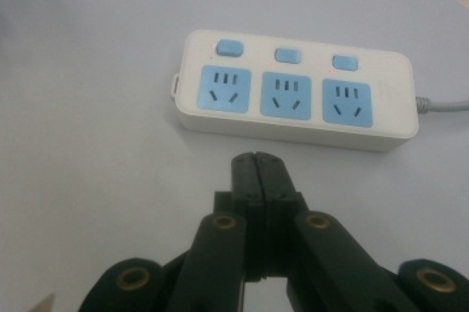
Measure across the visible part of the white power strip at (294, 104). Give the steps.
True size ~ 7.4 cm
Edge pixels: (291, 139), (302, 41)
Size in pixels = sqrt((302 - 291)**2 + (139 - 41)**2) = 99 px
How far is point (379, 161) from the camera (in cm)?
21.5
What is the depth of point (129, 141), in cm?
20.9
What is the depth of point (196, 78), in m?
0.20
